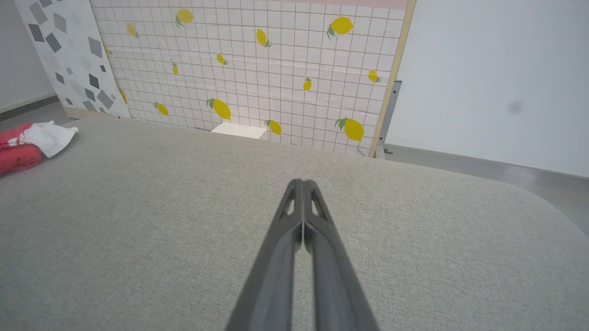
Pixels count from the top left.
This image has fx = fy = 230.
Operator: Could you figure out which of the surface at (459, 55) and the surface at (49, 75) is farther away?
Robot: The surface at (49, 75).
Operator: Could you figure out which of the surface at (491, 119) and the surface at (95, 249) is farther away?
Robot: The surface at (491, 119).
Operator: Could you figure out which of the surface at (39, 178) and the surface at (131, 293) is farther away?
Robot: The surface at (39, 178).
